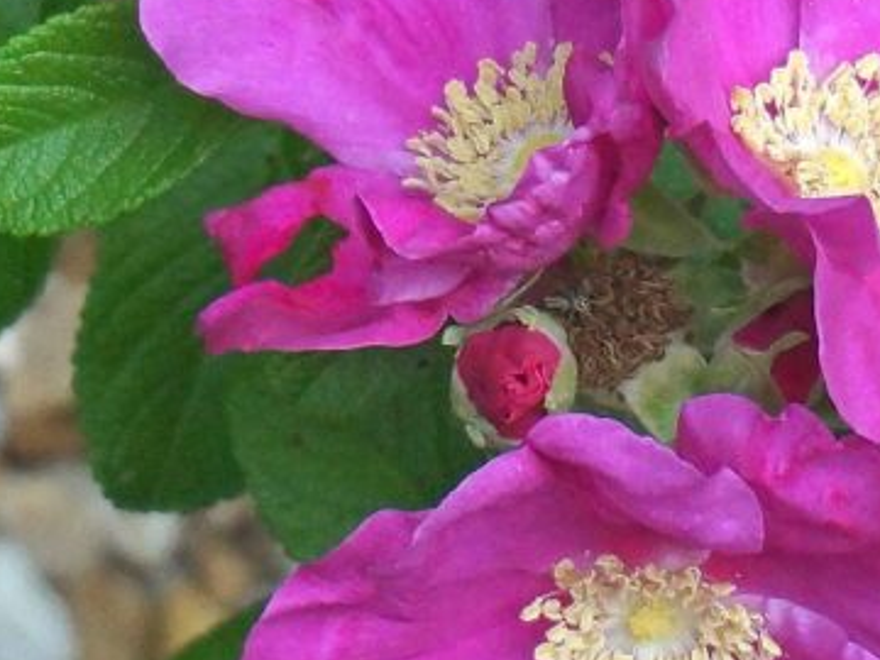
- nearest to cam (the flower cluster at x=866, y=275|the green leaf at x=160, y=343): the flower cluster
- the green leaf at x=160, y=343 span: 0.05 metres
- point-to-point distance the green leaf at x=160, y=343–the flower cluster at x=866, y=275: 0.12 metres
